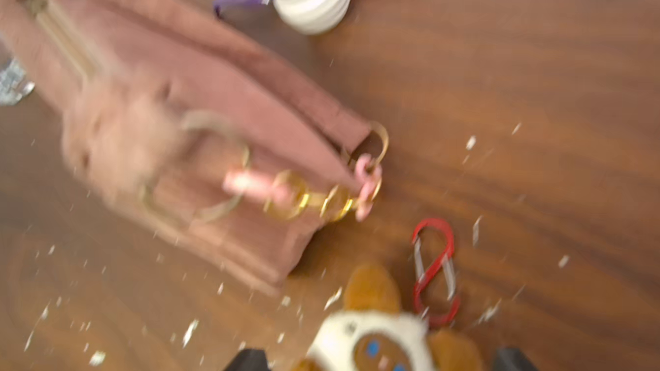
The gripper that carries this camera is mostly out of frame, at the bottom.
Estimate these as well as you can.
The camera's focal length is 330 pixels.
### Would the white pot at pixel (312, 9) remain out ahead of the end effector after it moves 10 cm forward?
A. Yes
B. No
A. Yes

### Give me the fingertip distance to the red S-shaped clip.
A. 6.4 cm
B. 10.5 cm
B. 10.5 cm

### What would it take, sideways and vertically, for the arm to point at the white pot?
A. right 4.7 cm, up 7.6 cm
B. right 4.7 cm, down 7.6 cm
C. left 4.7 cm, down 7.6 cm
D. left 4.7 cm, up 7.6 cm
D. left 4.7 cm, up 7.6 cm

